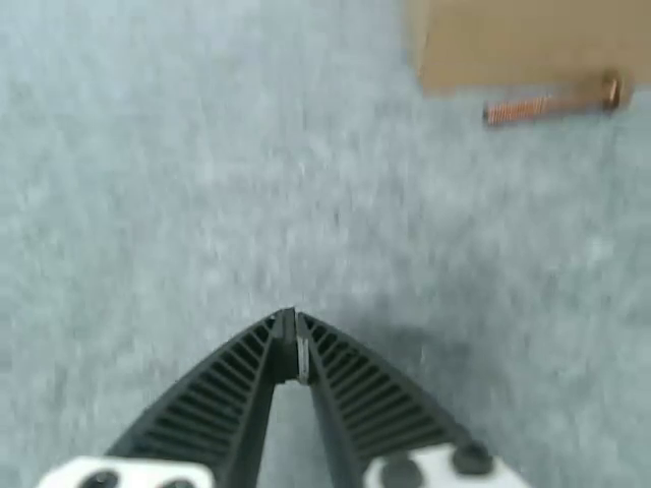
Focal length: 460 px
the box at <519, 42> to pixel <271, 268> dist (mm) = 169
the box at <519, 42> range from camera (mm) = 233
measured depth of pixel <259, 180> (mm) = 231
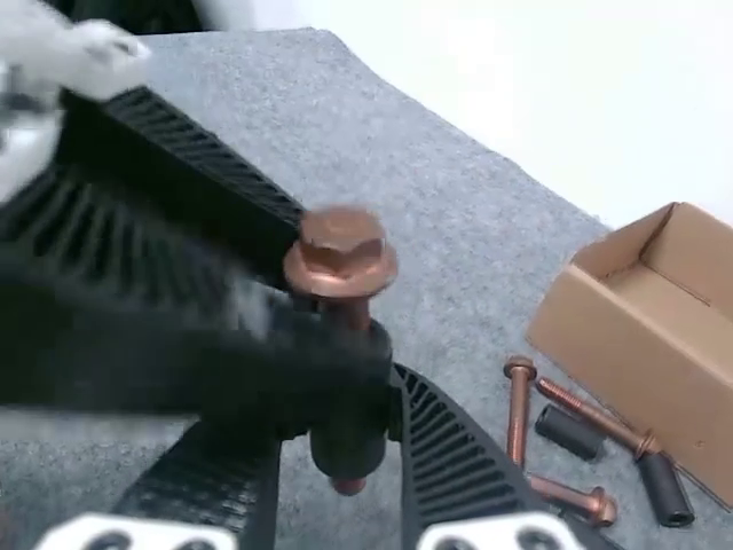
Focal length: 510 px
pixel <675, 311> to the sleeve at <345, 425> dist (mm) = 392
the sleeve at <345, 425> range from camera (mm) = 114
measured depth of pixel <585, 347> (mm) = 323
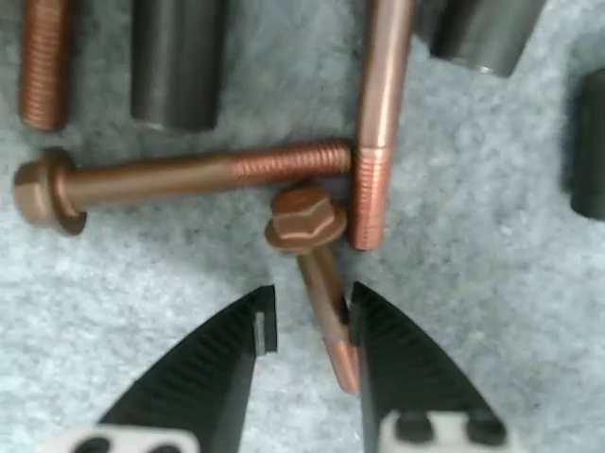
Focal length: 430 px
pixel <318, 164> to the small copper bolt at <307, 227> dist (mm) = 15
pixel <96, 201> range from camera (mm) = 97
measured depth of the small copper bolt at <307, 227> (mm) = 100
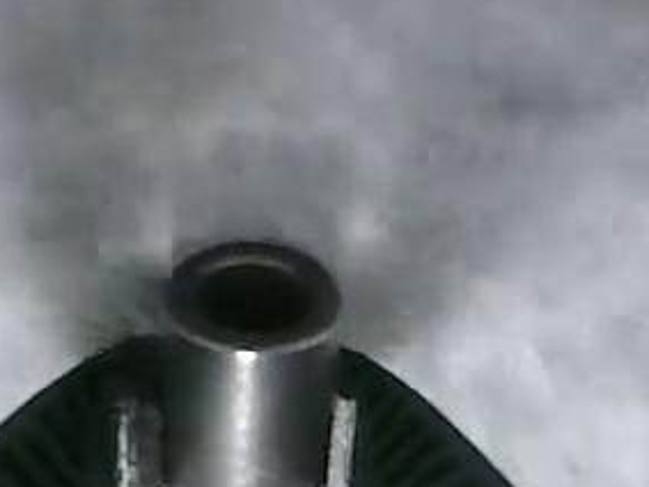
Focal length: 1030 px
pixel <180, 437> to the short steel sleeve at <248, 414> dist (mm) = 10
pixel <290, 407> range from camera (mm) = 106
measured depth of the short steel sleeve at <248, 414> (mm) = 105
